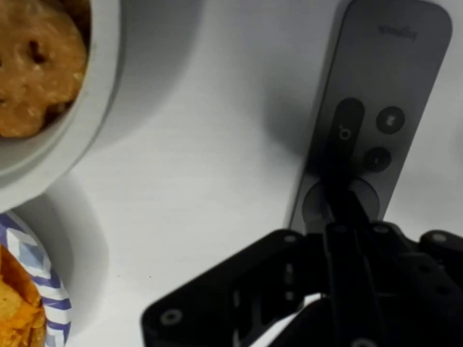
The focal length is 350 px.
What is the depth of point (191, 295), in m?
0.093
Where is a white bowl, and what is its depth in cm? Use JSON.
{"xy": [12, 167], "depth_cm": 12.5}
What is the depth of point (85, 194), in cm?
18.4
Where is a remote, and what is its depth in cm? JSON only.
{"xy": [393, 40], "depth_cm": 15.0}
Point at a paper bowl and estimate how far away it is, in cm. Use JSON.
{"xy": [3, 224], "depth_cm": 15.1}
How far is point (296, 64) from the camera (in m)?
0.158
